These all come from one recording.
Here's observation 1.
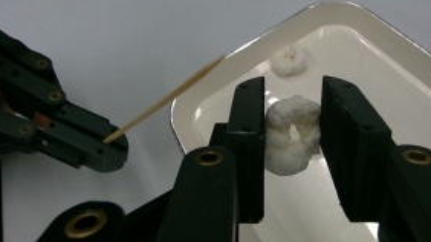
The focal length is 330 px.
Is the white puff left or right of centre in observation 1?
Right.
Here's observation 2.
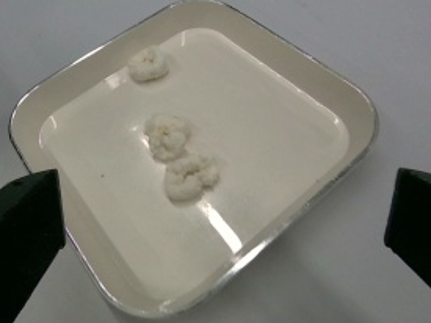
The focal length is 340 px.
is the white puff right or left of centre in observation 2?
Left.
